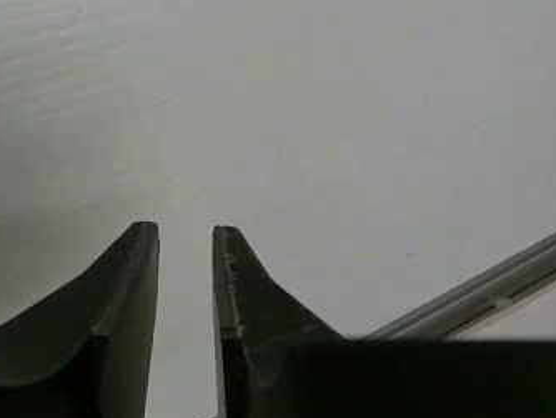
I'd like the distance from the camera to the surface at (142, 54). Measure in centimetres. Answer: 21.4
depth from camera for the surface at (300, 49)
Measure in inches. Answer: 9.8
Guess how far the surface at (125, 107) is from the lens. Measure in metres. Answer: 0.219
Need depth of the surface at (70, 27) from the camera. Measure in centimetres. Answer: 19.7
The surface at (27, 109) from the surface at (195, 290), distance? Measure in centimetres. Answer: 10.5
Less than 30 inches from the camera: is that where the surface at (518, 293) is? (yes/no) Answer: yes
